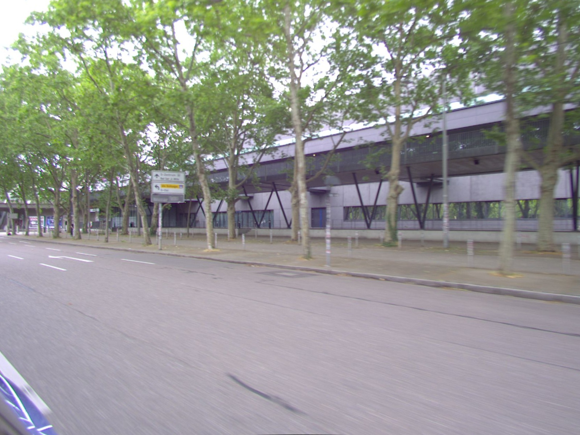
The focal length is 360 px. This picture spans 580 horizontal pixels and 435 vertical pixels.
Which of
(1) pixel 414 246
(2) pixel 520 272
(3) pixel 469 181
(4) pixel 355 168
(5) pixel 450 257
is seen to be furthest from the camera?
(3) pixel 469 181

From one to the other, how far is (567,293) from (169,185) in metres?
20.1

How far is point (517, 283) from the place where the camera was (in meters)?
8.93

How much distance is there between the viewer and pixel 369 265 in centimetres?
1315

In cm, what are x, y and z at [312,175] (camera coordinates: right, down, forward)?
(202, -364, 3201)

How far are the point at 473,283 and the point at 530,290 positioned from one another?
127 centimetres

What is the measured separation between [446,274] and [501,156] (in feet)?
52.7

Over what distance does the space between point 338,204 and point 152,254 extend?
1110 inches

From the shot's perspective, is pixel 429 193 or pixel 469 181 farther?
pixel 469 181

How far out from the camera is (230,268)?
1355cm

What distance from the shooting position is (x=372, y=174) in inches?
1232

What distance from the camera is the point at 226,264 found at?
1563cm

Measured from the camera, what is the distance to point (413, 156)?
25541mm

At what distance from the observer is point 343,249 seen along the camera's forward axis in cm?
1971

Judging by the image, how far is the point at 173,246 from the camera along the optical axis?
26394 millimetres

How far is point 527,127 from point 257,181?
22.3 metres

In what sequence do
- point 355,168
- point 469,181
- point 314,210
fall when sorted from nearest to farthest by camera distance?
point 355,168, point 469,181, point 314,210

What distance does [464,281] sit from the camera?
9.45 metres

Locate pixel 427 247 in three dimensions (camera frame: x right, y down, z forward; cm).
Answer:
(764, 163, 1975)

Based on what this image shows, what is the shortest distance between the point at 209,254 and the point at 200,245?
7.51 m

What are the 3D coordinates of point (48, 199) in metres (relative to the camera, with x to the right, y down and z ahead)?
(-44.97, -3.24, 68.84)

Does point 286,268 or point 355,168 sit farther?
point 355,168

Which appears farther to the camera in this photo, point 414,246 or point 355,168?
point 355,168
